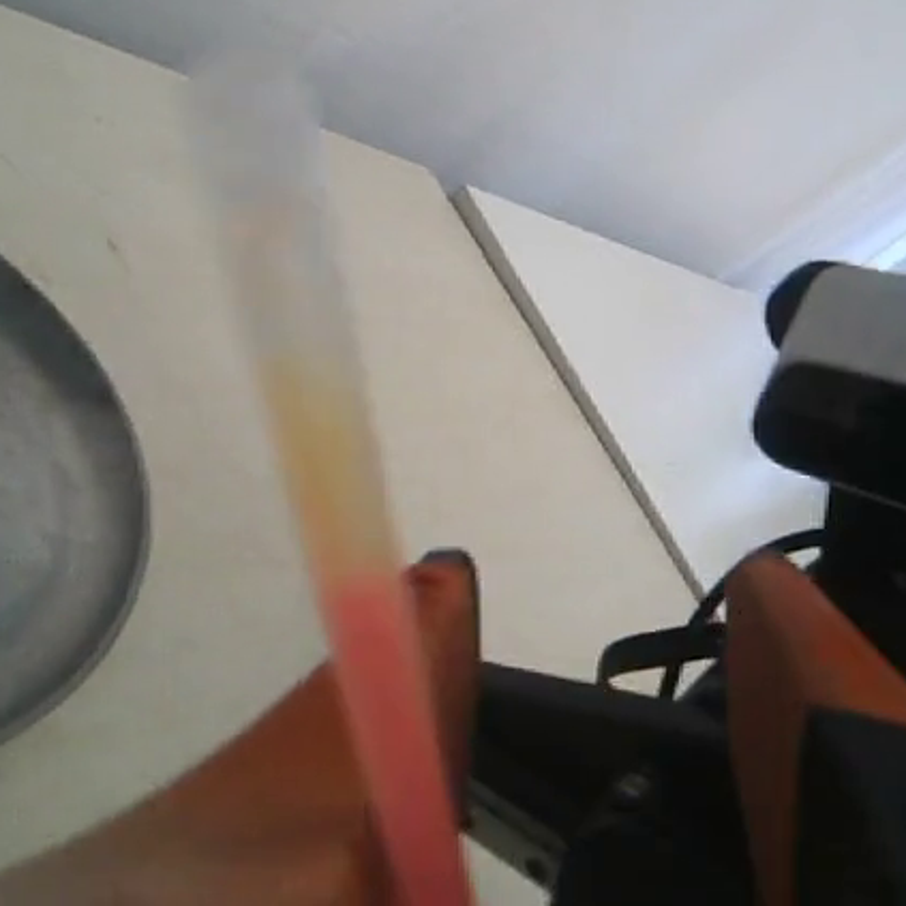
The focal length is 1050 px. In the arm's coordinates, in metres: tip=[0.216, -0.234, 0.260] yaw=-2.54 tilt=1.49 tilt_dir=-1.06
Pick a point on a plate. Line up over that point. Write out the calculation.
Plate: pixel (3, 519)
Spot straight below the gripper: left of the image
Gap right in the image ≈ -0.027 m (as if seen from straight overhead; perspective puts the point's pixel right of the landing spot)
Gap up in the image ≈ 0.228 m
Image right, in the arm's axes = (cos(yaw), sin(yaw)) = (cos(-2.54), sin(-2.54)) = (-0.824, -0.566)
Image up, in the arm's axes = (-sin(yaw), cos(yaw)) = (0.566, -0.824)
Move = gap right × image right + gap up × image up = -0.027 × (-0.824, -0.566) + 0.228 × (0.566, -0.824) = (0.151, -0.173) m
New position = tip + move = (0.216, -0.234) + (0.151, -0.173) = (0.367, -0.407) m
Length of the move = √(0.151² + (-0.173)²) = 0.230 m
Lined up to begin with (within 0.02 m)? 0.230 ≥ 0.02, so no
